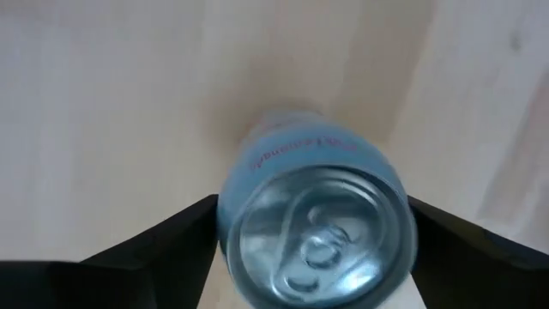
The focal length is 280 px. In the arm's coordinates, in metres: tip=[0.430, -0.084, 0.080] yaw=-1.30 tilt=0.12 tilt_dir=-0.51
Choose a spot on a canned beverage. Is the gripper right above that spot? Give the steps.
Canned beverage: at (317, 224)
Going straight down, the gripper lands at: (302, 205)
Offset right in the image ≈ -0.001 m
Offset up in the image ≈ 0.009 m, after correcting for the viewing angle (in raw pixels, the point is below the landing spot)
Image right, in the arm's axes = (cos(yaw), sin(yaw)) = (cos(-1.30), sin(-1.30)) = (0.267, -0.964)
Image up, in the arm's axes = (-sin(yaw), cos(yaw)) = (0.964, 0.267)
Move = offset right × image right + offset up × image up = -0.001 × (0.267, -0.964) + 0.009 × (0.964, 0.267) = (0.008, 0.003) m
Goal = tip + move = (0.430, -0.084) + (0.008, 0.003) = (0.438, -0.081) m
Length of the move = √(0.008² + 0.003²) = 0.009 m
Lined up (within 0.02 m)? 0.009 < 0.02, so yes
